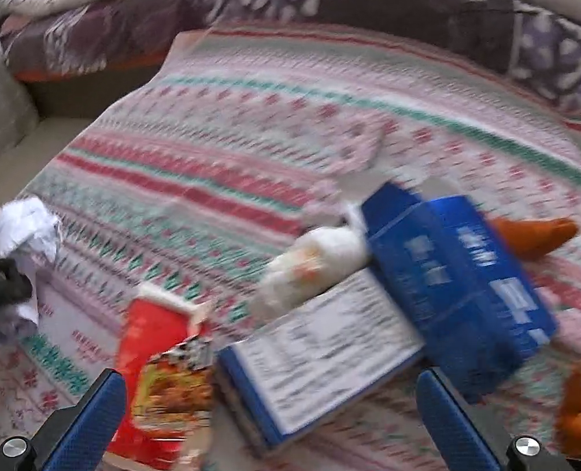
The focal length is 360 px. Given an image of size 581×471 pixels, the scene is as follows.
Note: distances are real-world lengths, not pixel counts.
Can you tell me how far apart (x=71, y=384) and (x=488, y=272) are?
26.7 centimetres

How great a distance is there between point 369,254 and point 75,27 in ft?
3.003

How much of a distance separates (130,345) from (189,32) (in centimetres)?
55.5

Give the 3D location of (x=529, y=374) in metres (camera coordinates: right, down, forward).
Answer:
(0.144, 0.077, 0.165)

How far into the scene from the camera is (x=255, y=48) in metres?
0.436

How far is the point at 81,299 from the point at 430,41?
19.03 inches

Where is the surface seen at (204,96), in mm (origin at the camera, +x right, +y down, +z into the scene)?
(-92, -155, 363)

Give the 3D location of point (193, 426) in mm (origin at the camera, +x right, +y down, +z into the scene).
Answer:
(-46, 91, 148)

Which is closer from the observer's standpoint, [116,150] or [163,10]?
[116,150]

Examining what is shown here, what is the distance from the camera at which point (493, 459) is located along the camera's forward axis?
0.059 m

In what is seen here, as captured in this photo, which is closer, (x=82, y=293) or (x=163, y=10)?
(x=82, y=293)

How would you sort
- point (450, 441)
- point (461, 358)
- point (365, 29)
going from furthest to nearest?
1. point (365, 29)
2. point (461, 358)
3. point (450, 441)

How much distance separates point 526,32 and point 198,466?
54.8 centimetres

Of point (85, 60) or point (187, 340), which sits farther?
point (85, 60)

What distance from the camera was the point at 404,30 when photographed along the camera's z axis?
0.400 meters

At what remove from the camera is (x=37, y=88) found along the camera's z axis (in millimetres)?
934

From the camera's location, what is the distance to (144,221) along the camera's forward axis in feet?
0.880

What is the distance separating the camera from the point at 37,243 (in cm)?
19.7

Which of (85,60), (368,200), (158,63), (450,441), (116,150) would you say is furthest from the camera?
(85,60)

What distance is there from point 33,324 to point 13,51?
1201 millimetres

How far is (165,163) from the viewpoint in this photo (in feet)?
1.015

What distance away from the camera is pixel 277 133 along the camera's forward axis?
30.8 centimetres

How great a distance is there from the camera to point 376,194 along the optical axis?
8.52 inches
